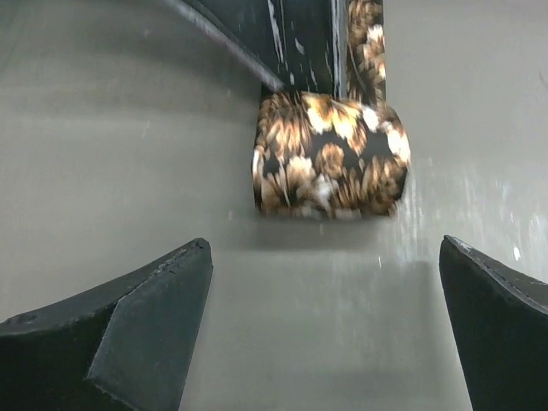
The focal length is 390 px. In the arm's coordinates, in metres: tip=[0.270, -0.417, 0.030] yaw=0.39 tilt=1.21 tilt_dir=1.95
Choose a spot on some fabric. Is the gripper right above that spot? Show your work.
Fabric: at (332, 157)
Spot straight below the gripper: (323, 253)
Gap right in the picture ≈ 0.003 m
Gap up in the picture ≈ 0.029 m
Picture right, in the arm's axes = (cos(yaw), sin(yaw)) = (cos(0.39), sin(0.39)) = (0.925, 0.380)
Picture up, in the arm's axes = (-sin(yaw), cos(yaw)) = (-0.380, 0.925)
Move = gap right × picture right + gap up × picture up = 0.003 × (0.925, 0.380) + 0.029 × (-0.380, 0.925) = (-0.008, 0.028) m
New position = tip + move = (0.270, -0.417) + (-0.008, 0.028) = (0.262, -0.389) m
Length of the move = √((-0.008)² + 0.028²) = 0.029 m
Lined up (within 0.02 m)? 0.029 ≥ 0.02, so no
